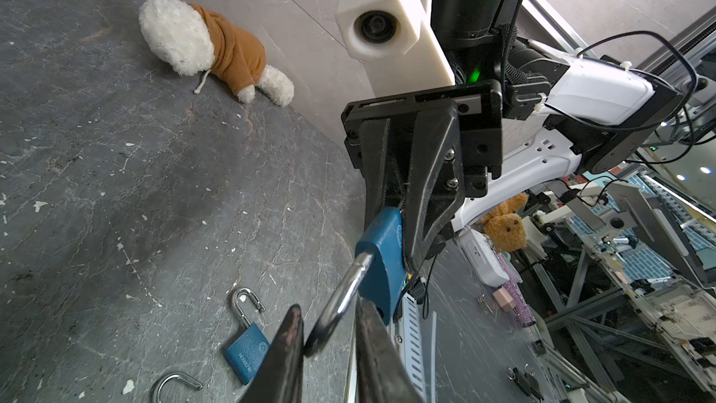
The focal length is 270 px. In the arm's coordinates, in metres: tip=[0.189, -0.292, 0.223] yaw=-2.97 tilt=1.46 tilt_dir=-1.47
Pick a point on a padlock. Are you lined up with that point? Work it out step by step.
Padlock: at (247, 351)
Going straight down, the gripper lands at: (329, 323)
Offset right in the picture ≈ 0.034 m (measured parallel to the ground, though from here the point appears left of the landing spot)
Offset up in the picture ≈ 0.073 m (measured parallel to the ground, though from here the point appears below the landing spot)
Picture right, in the arm's axes = (cos(yaw), sin(yaw)) = (cos(-2.97), sin(-2.97)) = (-0.985, -0.171)
Picture up, in the arm's axes = (-sin(yaw), cos(yaw)) = (0.171, -0.985)
Move = offset right × picture right + offset up × picture up = 0.034 × (-0.985, -0.171) + 0.073 × (0.171, -0.985) = (-0.021, -0.078) m
Goal = tip + move = (0.189, -0.292) + (-0.021, -0.078) = (0.168, -0.370) m
Length of the move = √((-0.021)² + (-0.078)²) = 0.081 m
Lined up (within 0.02 m)? 0.081 ≥ 0.02, so no
